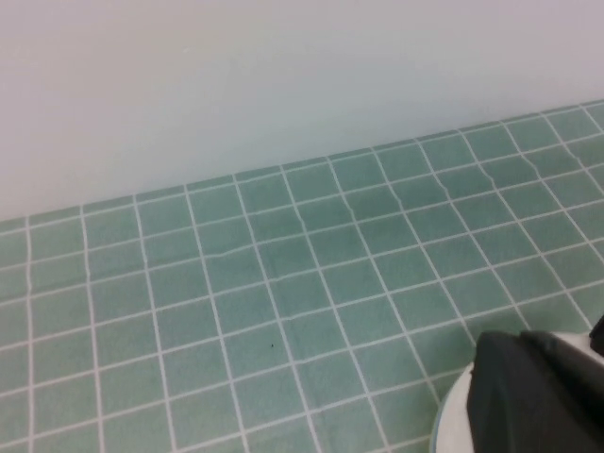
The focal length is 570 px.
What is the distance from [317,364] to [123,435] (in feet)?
0.500

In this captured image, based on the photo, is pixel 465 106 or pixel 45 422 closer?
pixel 45 422

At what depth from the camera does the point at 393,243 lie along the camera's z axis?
0.530 m

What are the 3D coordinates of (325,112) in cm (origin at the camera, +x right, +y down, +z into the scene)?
(2.0, -11.3, 54.3)

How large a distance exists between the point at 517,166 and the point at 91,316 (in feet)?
1.395

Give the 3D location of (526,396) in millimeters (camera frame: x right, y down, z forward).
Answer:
(33, 25, 87)

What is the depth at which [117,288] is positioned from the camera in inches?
20.00

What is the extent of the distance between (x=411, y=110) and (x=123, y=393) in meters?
0.367

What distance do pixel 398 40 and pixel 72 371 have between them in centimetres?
38.5

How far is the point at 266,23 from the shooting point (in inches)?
17.81

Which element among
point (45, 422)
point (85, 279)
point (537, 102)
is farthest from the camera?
point (537, 102)

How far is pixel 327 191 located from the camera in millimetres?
573

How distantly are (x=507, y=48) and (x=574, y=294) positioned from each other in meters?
0.232

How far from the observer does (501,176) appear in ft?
1.869

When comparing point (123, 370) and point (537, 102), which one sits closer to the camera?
point (123, 370)

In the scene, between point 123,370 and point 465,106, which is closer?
point 123,370

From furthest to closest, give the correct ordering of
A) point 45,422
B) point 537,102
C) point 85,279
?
1. point 537,102
2. point 85,279
3. point 45,422

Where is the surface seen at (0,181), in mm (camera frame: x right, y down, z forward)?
(-270, -45, 515)

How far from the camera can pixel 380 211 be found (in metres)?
0.553

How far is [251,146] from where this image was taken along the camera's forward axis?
55.5 cm

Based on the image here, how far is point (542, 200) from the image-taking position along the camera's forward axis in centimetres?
54.5

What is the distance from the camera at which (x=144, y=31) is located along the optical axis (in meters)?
0.433

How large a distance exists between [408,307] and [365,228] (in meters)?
0.091
